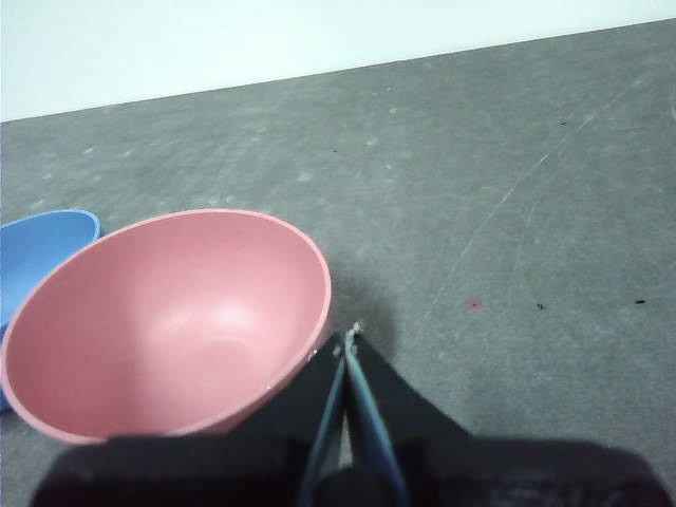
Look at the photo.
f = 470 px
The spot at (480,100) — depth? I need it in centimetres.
53.4 cm
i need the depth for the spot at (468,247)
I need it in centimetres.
33.4 cm
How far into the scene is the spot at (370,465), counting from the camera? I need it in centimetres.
9.4 cm
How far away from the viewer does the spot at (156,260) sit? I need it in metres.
0.287 m
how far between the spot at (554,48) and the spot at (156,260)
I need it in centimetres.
58.1 cm
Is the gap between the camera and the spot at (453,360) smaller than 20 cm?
No
